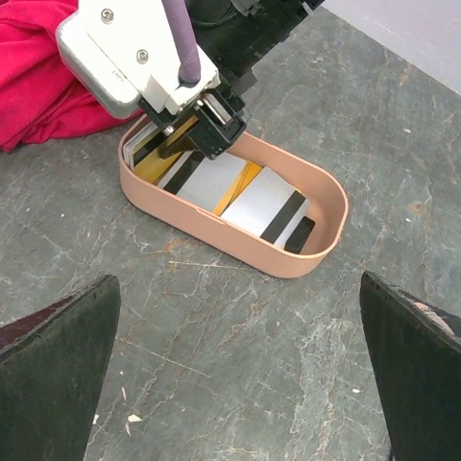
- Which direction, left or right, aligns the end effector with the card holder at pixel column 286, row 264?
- Right
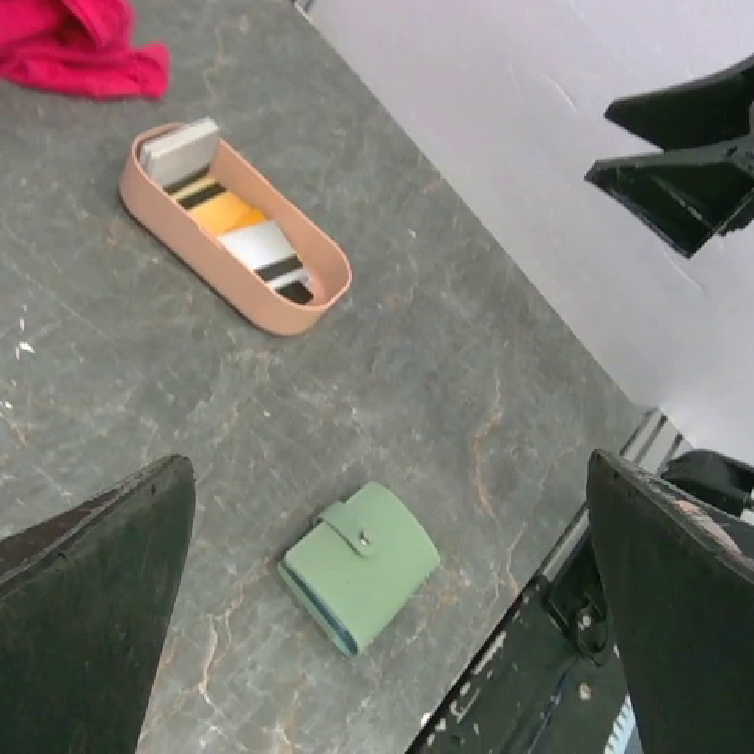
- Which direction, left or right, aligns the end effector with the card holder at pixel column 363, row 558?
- Left
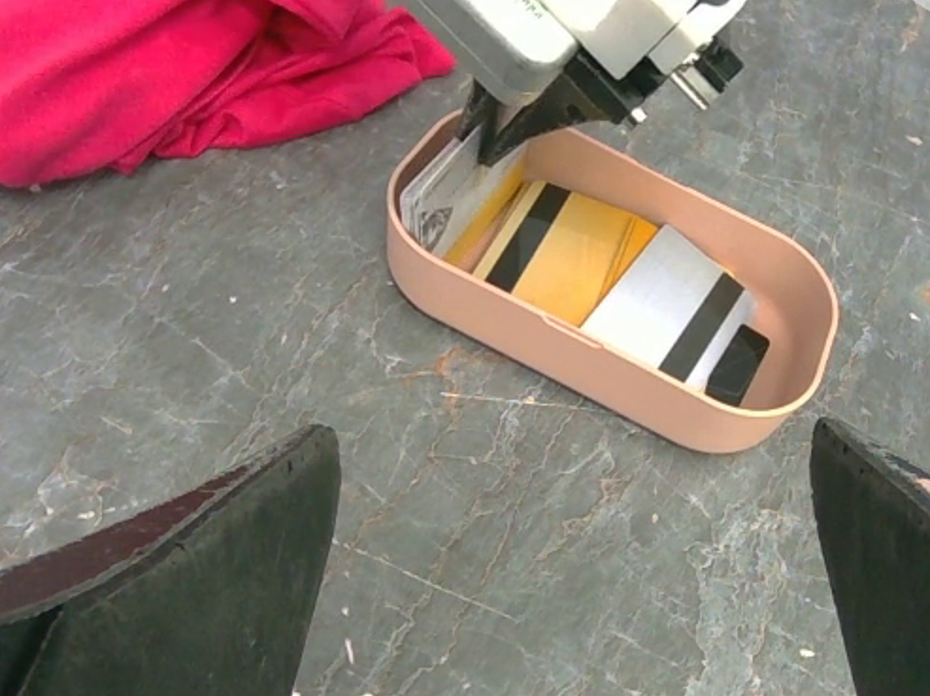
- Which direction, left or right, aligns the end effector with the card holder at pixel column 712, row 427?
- Right
